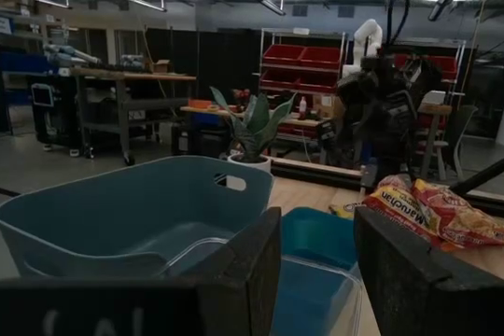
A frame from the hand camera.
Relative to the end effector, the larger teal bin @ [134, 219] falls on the left.
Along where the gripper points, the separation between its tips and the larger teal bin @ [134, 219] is 28 cm.
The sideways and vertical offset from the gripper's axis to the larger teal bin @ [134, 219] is 24 cm left and 15 cm down.
